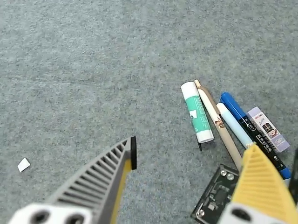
Q: If I'm looking through this camera, how far away is the light blue pen seen at (x=232, y=125)? No need to be exact.
A: 275 millimetres
Q: Determine the distance from the white-and-green glue stick seen at (x=199, y=118) to the light blue pen seen at (x=232, y=125). No need to be exact.
A: 45 millimetres
Q: Say the depth of the beige pen seen at (x=214, y=116). No need to be exact.
A: 282 millimetres
Q: Can you tell how far the white-and-green glue stick seen at (x=199, y=118) is from the camera? No need to be exact.
A: 275 millimetres
Q: Guess how far the eraser seen at (x=266, y=129) is from the lens. No need to be exact.
A: 268 millimetres
Q: What is the distance between the camera and the dark blue pen seen at (x=244, y=121)? No need to be exact.
A: 277 millimetres
Q: The small white scrap seen at (x=23, y=164) and the spot at pixel (x=10, y=63): which of them is farther from the lens?
A: The spot at pixel (x=10, y=63)
